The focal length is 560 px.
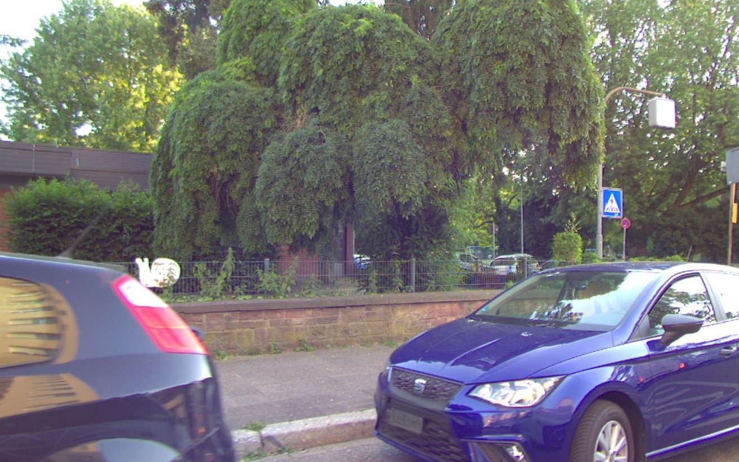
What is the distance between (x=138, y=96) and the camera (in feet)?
136

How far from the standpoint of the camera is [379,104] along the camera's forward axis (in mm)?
8403

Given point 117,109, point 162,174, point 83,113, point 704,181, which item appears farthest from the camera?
point 83,113

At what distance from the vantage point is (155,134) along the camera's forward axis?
10.1m

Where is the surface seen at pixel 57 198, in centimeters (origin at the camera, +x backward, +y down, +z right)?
(-1296, -74, -734)

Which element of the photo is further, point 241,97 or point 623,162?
point 623,162

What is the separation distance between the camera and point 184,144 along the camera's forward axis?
9.01 metres

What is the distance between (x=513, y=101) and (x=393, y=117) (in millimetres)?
1765

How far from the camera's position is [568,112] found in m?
8.33

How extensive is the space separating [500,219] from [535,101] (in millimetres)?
35603

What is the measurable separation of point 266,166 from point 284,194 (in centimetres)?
48

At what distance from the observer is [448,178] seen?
11.3 meters

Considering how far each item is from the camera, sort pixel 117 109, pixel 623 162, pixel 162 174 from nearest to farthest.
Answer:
pixel 162 174 → pixel 623 162 → pixel 117 109

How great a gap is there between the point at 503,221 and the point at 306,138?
135 ft

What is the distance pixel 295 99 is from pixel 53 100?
4202 cm

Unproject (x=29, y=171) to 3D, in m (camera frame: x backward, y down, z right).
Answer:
(-14.77, -1.53, -9.13)

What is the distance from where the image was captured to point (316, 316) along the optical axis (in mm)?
7591

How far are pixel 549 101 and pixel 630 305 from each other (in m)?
5.05

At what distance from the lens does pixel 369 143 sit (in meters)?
7.94

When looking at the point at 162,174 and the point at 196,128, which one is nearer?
the point at 196,128

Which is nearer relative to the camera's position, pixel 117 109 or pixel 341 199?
pixel 341 199

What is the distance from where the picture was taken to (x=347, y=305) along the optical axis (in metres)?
7.87

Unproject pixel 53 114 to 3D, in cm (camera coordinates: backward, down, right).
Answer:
(-4354, -885, -2503)
